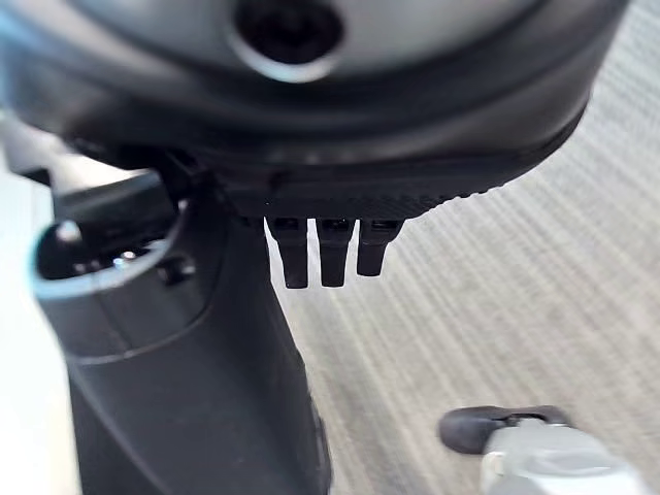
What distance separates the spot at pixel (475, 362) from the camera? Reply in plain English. Seen from the camera, the spot at pixel (475, 362) lies at a depth of 52.9 cm.
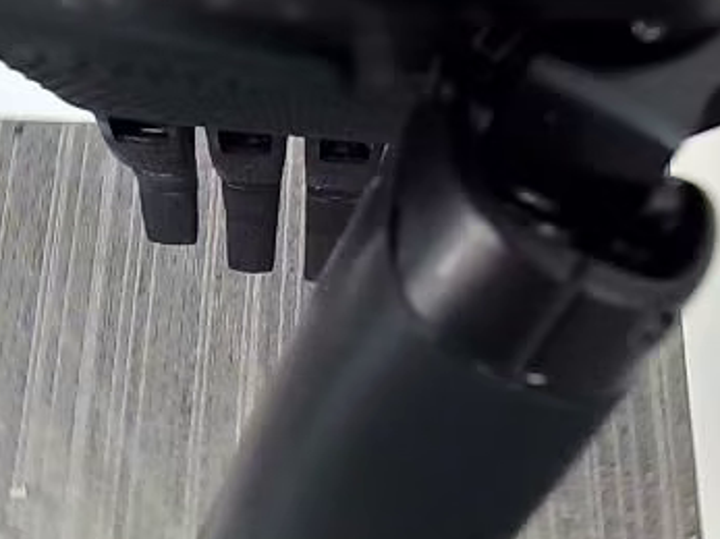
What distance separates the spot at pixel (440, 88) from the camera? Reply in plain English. Seen from the camera, the spot at pixel (440, 88) lies at a depth of 5.5 cm.
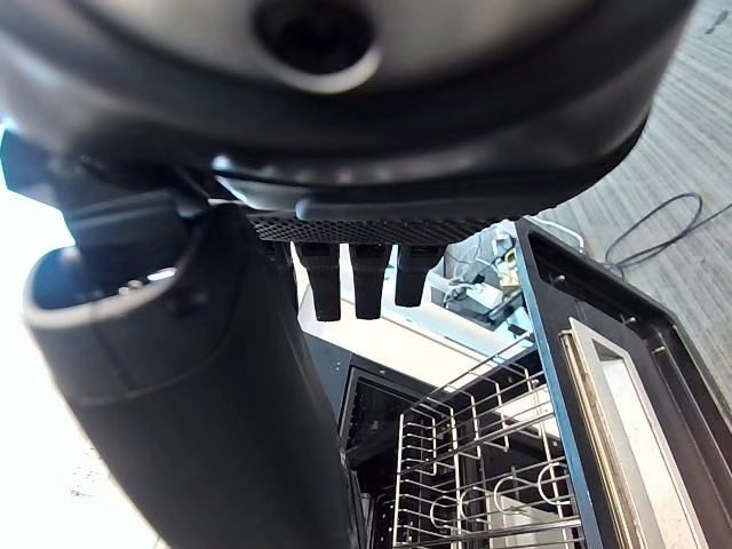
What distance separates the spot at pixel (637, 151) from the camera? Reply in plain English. Seen from the camera, the spot at pixel (637, 151) lies at a depth of 109.5 cm.
